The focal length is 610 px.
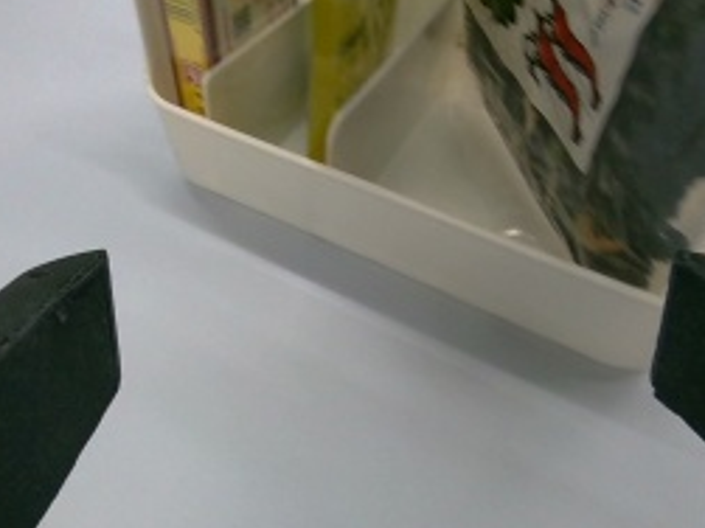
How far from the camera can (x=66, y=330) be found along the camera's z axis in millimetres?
77

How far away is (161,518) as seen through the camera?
0.184 m

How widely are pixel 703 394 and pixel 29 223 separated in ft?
0.836

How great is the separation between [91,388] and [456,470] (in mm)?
143

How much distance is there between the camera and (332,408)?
21.0 cm

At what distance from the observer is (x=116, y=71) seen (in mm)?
329

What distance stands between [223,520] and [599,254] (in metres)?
0.145

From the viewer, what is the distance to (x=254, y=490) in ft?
0.628

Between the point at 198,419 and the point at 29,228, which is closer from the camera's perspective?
the point at 198,419

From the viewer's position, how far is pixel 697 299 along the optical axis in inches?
3.34

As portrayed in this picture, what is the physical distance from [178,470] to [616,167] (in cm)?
16.2

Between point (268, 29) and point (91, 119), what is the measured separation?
116mm

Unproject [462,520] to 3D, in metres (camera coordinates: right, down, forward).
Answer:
(0.033, 0.078, 0.189)

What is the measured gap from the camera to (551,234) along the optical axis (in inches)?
10.31

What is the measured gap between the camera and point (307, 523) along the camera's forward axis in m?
0.186

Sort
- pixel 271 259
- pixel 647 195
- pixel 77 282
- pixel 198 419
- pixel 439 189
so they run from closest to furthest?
pixel 77 282, pixel 647 195, pixel 198 419, pixel 271 259, pixel 439 189

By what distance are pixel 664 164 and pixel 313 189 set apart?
0.113 metres

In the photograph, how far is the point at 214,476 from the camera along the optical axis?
0.193 m

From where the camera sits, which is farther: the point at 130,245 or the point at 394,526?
the point at 130,245

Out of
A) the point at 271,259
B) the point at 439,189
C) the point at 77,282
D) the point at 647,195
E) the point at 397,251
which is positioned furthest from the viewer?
the point at 439,189

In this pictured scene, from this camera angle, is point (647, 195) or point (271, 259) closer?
point (647, 195)

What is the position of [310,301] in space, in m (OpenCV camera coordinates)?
(-0.017, 0.014, 0.237)

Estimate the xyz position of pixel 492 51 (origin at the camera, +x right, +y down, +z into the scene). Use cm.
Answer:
(5.3, -8.0, 22.7)
